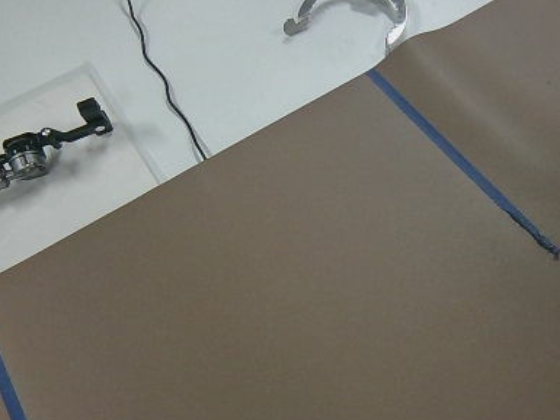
From the lens, point (5, 342) is about 54.5 cm away.
The distance of point (275, 71) from point (432, 42) is about 21.7 cm.
The z-distance from the camera to point (194, 271) is 55.4 cm.
As the crow flies, point (488, 298) to point (204, 79) is 45.9 cm.
The depth at point (432, 42) is 65.3 cm.
